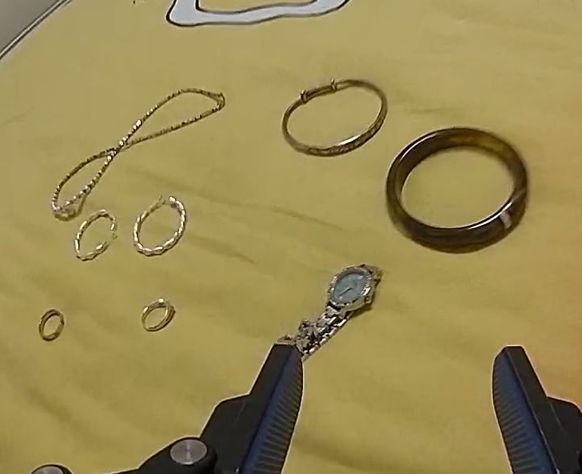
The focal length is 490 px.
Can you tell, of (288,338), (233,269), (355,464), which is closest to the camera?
(355,464)

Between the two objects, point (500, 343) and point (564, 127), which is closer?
point (500, 343)

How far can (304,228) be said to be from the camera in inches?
10.44

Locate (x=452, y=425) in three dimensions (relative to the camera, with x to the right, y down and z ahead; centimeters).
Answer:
(6.1, 7.5, 17.8)

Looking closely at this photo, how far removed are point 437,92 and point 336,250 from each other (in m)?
0.128

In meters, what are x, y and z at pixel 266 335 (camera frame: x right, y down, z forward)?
(-0.013, 0.047, 0.235)

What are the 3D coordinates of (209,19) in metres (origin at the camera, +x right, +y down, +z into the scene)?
(-0.090, -0.216, 0.464)

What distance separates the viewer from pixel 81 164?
376 millimetres

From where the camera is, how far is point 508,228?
8.70 inches

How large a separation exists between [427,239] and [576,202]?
0.079 metres

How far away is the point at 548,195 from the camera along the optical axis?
223mm

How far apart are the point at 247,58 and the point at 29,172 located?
225mm

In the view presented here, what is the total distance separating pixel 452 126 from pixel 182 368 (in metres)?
0.201

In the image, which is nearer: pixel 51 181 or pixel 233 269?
pixel 233 269

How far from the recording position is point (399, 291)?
224 millimetres

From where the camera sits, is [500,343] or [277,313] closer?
[500,343]

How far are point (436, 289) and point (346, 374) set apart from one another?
5.7cm

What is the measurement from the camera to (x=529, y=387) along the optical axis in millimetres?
88

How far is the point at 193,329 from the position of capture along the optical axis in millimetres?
252

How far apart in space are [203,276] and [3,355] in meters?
0.163

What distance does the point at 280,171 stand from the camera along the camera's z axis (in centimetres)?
29.7

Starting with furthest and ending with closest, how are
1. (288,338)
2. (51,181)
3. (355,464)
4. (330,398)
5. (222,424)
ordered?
(51,181) → (288,338) → (330,398) → (355,464) → (222,424)

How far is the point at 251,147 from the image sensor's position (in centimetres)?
31.8
